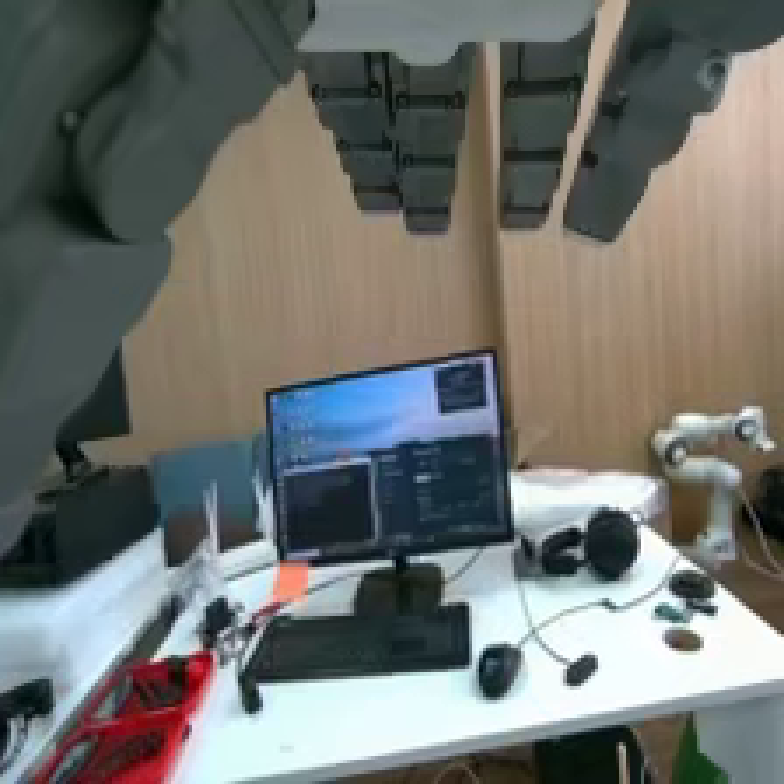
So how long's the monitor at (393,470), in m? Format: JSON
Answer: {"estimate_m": 0.541}
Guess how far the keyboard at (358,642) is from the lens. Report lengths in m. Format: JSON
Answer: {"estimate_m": 0.942}
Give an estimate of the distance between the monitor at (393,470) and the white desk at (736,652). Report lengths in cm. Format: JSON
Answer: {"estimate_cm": 66.7}
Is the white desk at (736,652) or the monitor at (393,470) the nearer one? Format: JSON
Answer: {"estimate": "white desk"}
